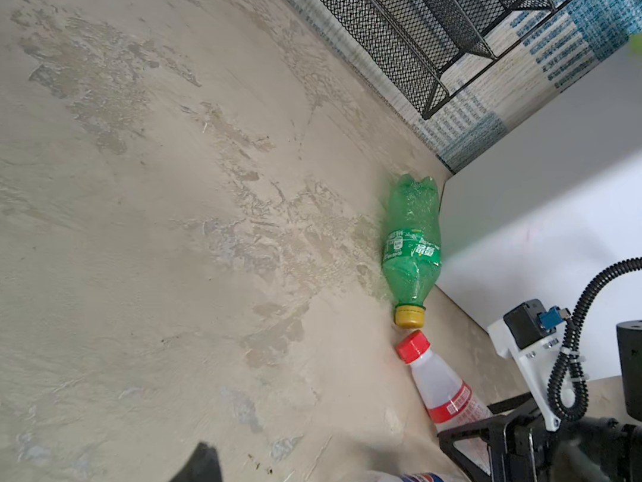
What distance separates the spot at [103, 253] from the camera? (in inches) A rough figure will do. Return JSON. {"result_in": 11}
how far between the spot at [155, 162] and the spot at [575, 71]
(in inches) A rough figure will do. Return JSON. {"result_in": 21}
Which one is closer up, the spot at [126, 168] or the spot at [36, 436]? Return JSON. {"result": "spot at [36, 436]"}
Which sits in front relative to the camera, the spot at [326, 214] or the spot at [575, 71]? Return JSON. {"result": "spot at [326, 214]"}
